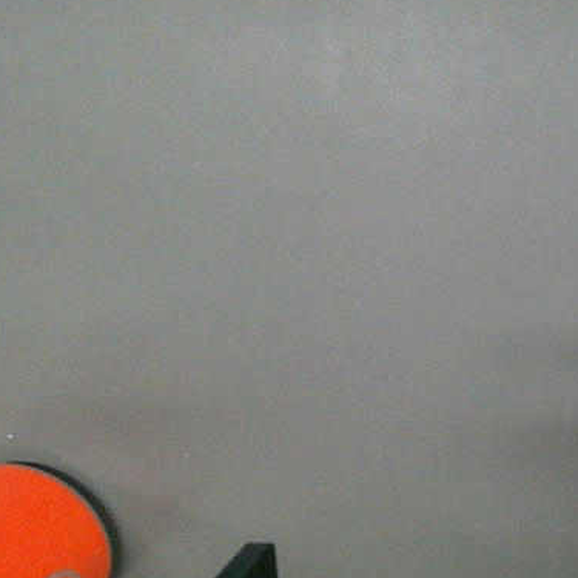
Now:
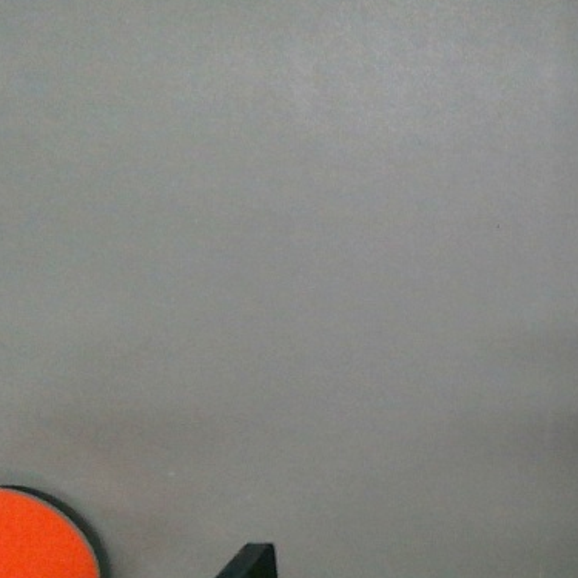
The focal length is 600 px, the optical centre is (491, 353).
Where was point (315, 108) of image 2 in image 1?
[344, 89]
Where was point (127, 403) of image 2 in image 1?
[142, 382]
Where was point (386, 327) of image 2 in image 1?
[407, 313]
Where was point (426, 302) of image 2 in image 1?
[448, 289]
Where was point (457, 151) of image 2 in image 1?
[485, 137]
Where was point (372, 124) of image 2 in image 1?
[401, 106]
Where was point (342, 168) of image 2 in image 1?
[369, 151]
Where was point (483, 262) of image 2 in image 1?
[508, 250]
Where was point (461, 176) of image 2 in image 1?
[489, 162]
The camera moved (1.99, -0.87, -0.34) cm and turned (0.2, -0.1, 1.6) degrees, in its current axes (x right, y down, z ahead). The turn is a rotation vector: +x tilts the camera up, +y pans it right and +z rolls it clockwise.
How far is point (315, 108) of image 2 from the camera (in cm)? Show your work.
In image 1: (344, 89)
Lens distortion: small
With the camera's turn undone = (344, 89) rotated by (-0.2, 0.1, -1.6) degrees = (338, 96)
Shift in x = 338 - 315 = 23 px
Pixels from centre = 338 - 491 = -153 px
Depth = (focal length × move right - pixels from centre × move ahead) / shift = (600 × 1.99 - (-153) × (-0.34)) / 23 = (1194 - 52.02) / 23 = 1141.98 / 23 = 49.7 cm
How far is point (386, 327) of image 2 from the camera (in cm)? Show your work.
In image 1: (407, 313)
Lens distortion: small
With the camera's turn undone = (407, 313) rotated by (-0.2, 0.1, -1.6) degrees = (407, 317)
Shift in x = 407 - 386 = 21 px
Pixels from centre = 407 - 491 = -84 px
Depth = (focal length × move right - pixels from centre × move ahead) / shift = (600 × 1.99 - (-84) × (-0.34)) / 21 = (1194 - 28.56) / 21 = 1165.44 / 21 = 55.5 cm
